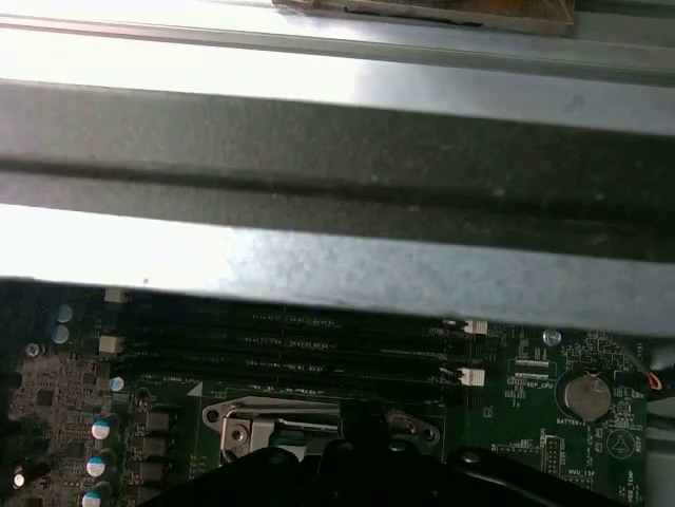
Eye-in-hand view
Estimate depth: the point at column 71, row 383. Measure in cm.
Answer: 18 cm
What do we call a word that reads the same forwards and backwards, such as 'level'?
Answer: A word like that is called a palindrome.
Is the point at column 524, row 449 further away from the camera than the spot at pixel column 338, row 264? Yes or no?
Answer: yes
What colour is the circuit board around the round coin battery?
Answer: The circuit board there is green.
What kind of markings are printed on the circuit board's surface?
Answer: Small white letters and lines
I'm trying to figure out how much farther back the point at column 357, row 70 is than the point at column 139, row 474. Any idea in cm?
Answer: 5 cm
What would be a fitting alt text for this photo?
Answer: A computer motherboard with memory slots and a processor socket, partly hidden behind a wide metal bar.
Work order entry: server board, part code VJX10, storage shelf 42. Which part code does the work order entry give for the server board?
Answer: The part code given is VJX10.
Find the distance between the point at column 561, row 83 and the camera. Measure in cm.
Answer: 22 cm
